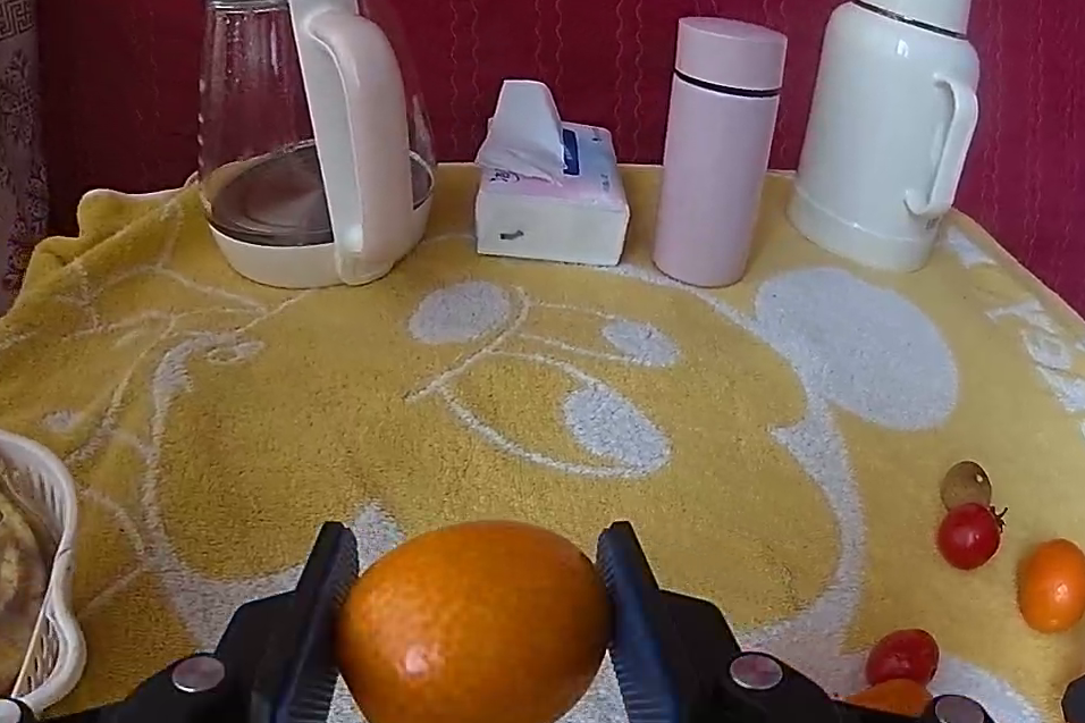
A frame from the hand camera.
Prompt: Numbering the items starting from the image's left edge, which gets number 1, the tissue pack or the pink bottle at (x=714, y=151)?
Response: the tissue pack

Prompt: To switch this shot from landscape to portrait, suppose you rotate it a quarter turn to the right, clockwise. Would the pink bottle at (x=714, y=151) then sit below or above the browned banana?
Response: below

Prompt: To get the cream flask sliding toward the tissue pack, which side of it do I hit, right or left, camera view?
Response: right

Prompt: In top-left-origin pixel coordinates, is the y of the browned banana minus the y of the cream flask negative or positive?
Response: positive

Prompt: Someone sees this photo directly on a screen. Which half, left or right, should they look at to find the browned banana?
Response: left

Prompt: Suppose another picture is butted against this photo's left edge. Is the cream flask nearer that shared border than the opposite edge?
Response: no

